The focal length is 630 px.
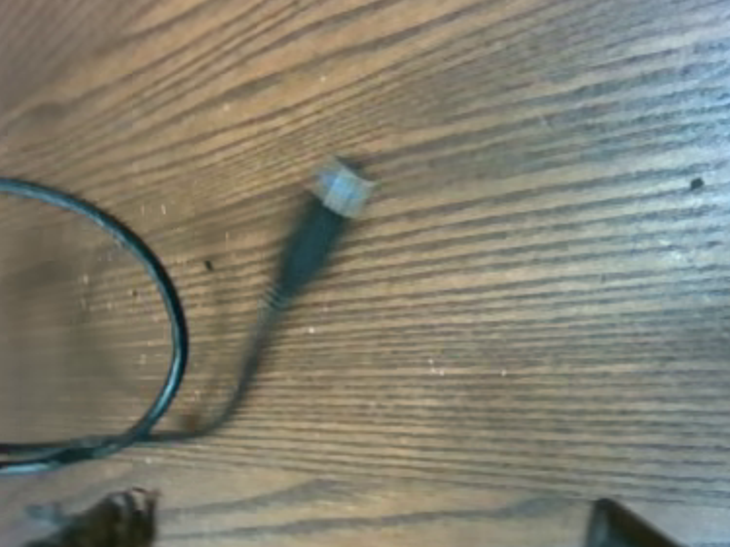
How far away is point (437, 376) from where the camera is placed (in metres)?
0.164

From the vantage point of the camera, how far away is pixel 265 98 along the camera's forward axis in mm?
193

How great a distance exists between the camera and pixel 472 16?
0.149m

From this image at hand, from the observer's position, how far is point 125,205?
244mm

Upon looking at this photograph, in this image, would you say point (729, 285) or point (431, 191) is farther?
point (431, 191)

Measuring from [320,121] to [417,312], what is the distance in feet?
0.200

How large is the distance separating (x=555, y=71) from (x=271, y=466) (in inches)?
5.80

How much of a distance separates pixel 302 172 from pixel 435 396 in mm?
75

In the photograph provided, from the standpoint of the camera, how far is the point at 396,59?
16.3 cm

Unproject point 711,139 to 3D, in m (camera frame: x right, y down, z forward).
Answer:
(0.067, -0.026, 0.121)

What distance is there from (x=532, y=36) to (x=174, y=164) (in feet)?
0.438

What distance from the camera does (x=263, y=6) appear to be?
0.623ft

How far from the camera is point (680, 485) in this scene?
12.9 cm

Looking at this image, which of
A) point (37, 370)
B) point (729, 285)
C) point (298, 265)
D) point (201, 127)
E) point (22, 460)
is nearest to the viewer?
point (729, 285)

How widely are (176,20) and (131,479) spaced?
0.180 metres

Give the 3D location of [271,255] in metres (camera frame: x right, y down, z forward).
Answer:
(-0.029, -0.005, 0.198)

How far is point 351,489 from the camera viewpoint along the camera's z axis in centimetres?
18.6

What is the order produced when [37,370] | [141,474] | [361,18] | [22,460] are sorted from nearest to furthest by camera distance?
1. [361,18]
2. [141,474]
3. [37,370]
4. [22,460]

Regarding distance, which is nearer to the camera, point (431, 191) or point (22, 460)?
point (431, 191)

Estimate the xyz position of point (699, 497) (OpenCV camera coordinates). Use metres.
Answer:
(0.069, 0.046, 0.127)

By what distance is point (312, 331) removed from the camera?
190mm

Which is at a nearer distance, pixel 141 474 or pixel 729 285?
pixel 729 285

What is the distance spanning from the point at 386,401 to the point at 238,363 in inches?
2.41
